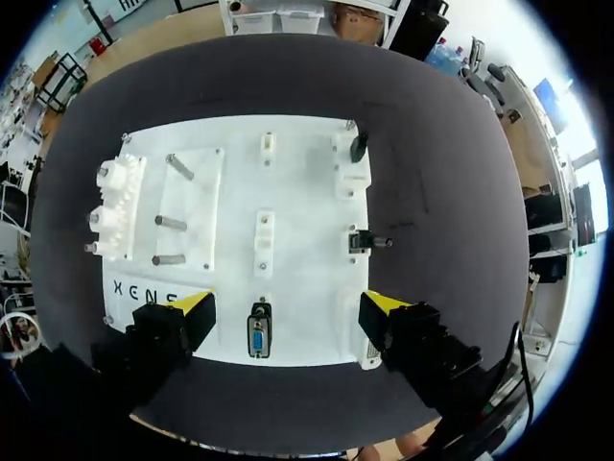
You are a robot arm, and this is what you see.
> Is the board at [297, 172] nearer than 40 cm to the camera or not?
yes
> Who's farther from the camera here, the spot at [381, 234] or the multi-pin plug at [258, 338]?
spot at [381, 234]
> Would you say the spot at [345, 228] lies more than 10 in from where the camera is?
no
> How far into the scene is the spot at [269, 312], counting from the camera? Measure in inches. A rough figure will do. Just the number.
6
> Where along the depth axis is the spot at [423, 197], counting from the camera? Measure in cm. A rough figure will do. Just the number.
20
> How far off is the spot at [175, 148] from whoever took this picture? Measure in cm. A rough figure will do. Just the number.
18
